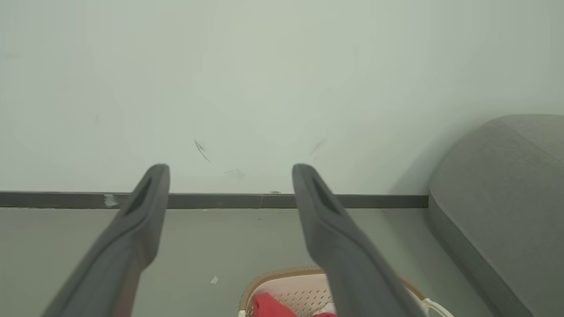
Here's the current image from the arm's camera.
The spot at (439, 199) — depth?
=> 29.4in.
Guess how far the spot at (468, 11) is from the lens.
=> 22.6in.
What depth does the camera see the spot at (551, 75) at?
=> 28.5in.
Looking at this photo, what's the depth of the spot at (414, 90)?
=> 26.2in.
